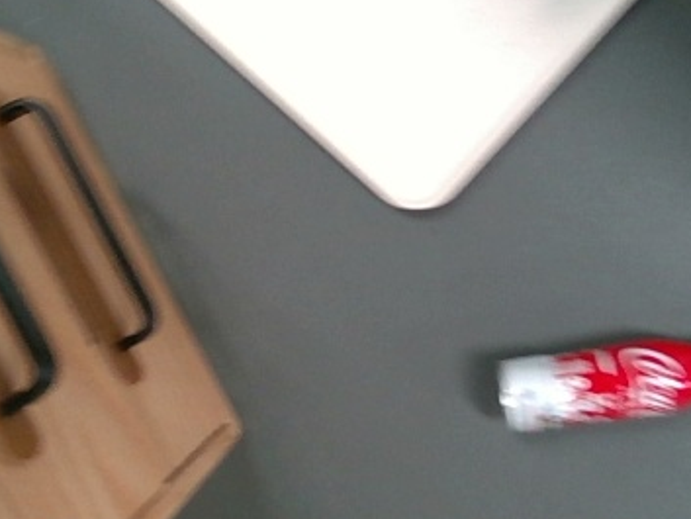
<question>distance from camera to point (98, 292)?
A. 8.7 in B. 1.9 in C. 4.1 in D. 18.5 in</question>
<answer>D. 18.5 in</answer>
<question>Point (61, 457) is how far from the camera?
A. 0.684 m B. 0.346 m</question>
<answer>B. 0.346 m</answer>
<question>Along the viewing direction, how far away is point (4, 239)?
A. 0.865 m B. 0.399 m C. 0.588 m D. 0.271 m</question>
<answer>B. 0.399 m</answer>
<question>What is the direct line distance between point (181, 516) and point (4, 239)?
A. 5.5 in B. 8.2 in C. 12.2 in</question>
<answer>C. 12.2 in</answer>
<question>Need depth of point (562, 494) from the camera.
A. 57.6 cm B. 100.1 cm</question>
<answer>A. 57.6 cm</answer>
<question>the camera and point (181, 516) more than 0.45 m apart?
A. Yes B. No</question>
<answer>A. Yes</answer>
